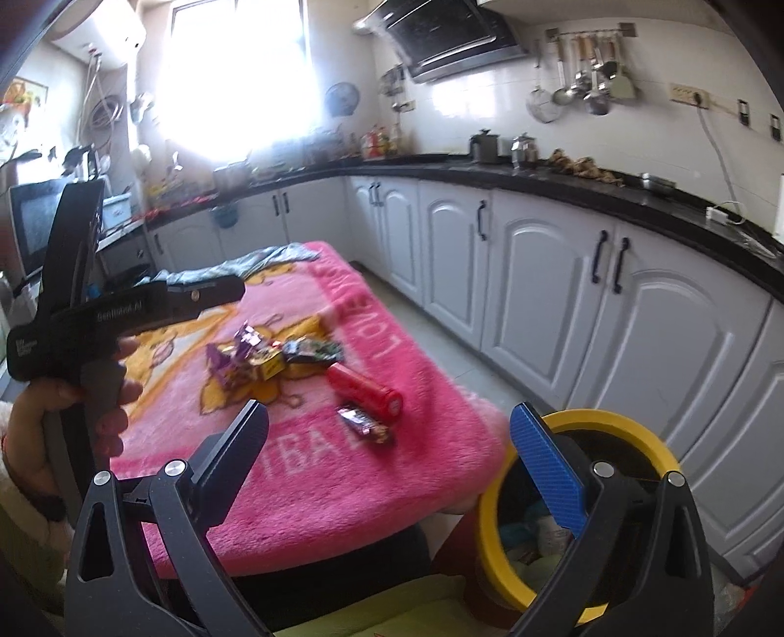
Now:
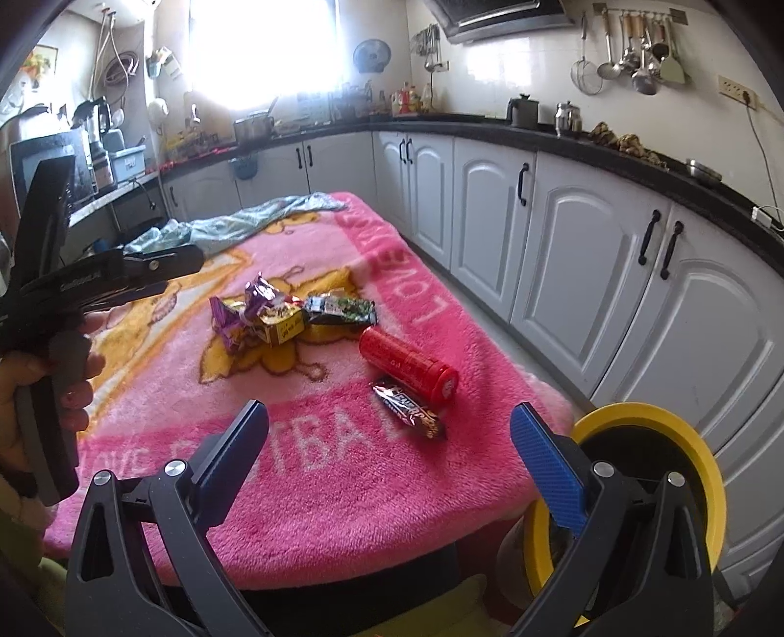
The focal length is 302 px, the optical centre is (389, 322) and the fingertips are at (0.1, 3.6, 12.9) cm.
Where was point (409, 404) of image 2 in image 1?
[366, 420]
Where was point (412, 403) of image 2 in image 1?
[369, 419]
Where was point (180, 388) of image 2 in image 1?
[184, 419]
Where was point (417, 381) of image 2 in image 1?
[371, 403]
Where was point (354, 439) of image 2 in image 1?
[325, 449]
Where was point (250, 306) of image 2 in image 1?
[240, 350]
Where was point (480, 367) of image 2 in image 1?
[424, 389]
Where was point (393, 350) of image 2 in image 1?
[352, 380]
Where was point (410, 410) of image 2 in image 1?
[365, 425]
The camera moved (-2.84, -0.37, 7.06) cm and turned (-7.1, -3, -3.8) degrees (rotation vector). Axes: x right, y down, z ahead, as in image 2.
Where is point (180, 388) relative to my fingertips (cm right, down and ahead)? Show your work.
Same point in image 1: (184, 419)
Lens distortion: too large to triangulate
Estimated depth ~ 25.3 cm
Right of the camera ~ -21.9 cm
Down from the camera ~ 6.9 cm
From the fingertips = (right, down, depth) - fingertips = (-21.9, 6.9, 25.3) - (0.1, 3.6, 12.9) = (-22.0, 3.3, 12.4) cm
Between the fingers? no
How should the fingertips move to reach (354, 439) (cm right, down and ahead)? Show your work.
Same point in image 1: (325, 449)
Lens distortion: too large to triangulate
Estimated depth ~ 21.5 cm
Right of the camera ~ -2.7 cm
Down from the camera ~ 8.9 cm
From the fingertips = (right, down, depth) - fingertips = (-2.7, 8.9, 21.5) - (0.1, 3.6, 12.9) = (-2.8, 5.3, 8.6) cm
Between the fingers? no
